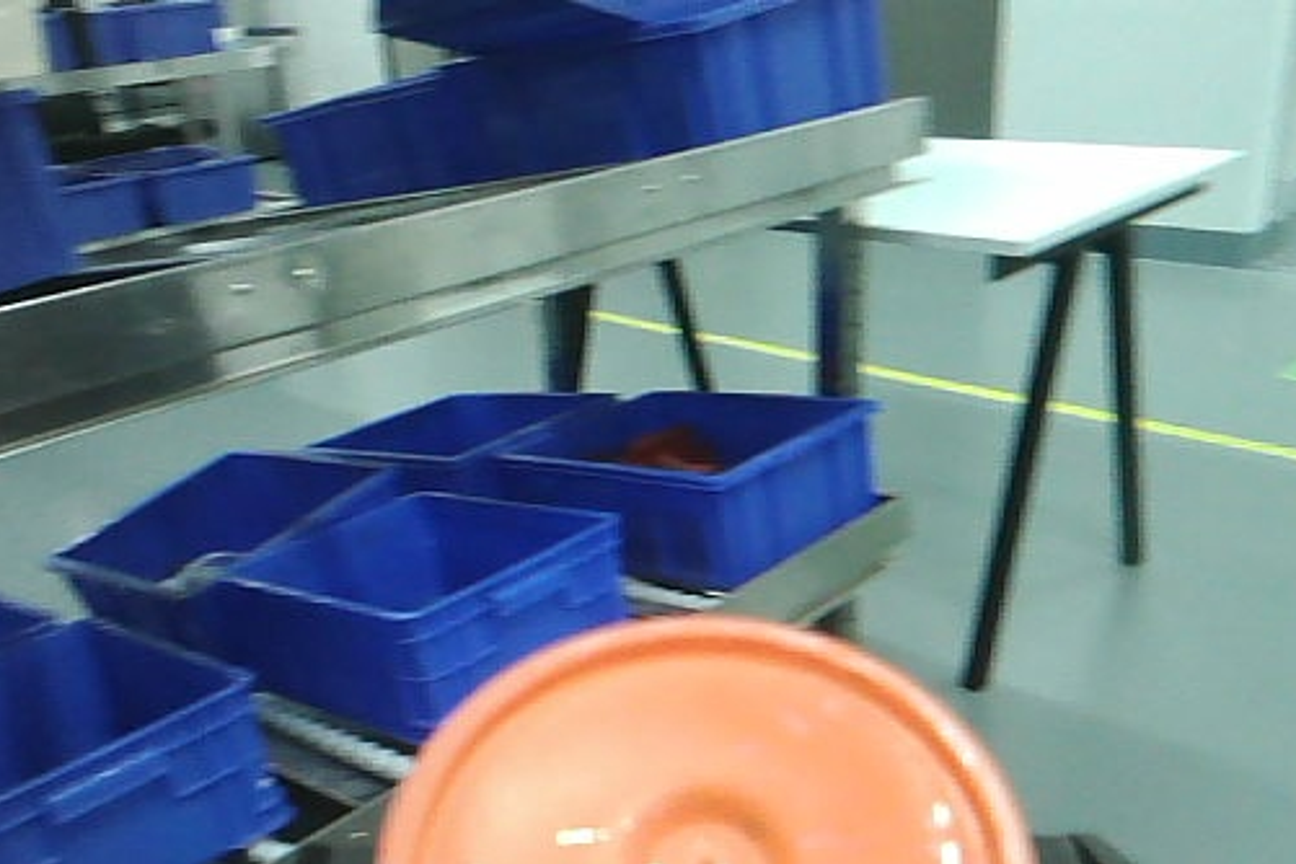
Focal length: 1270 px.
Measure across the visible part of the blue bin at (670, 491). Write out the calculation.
Real size: about 50.9 cm
Opposite edges: (503, 491), (873, 491)
Apparent size = 873 - 503 = 370 px
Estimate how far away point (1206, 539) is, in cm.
303.0
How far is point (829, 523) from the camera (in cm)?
171.1
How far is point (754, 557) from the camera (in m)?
1.596
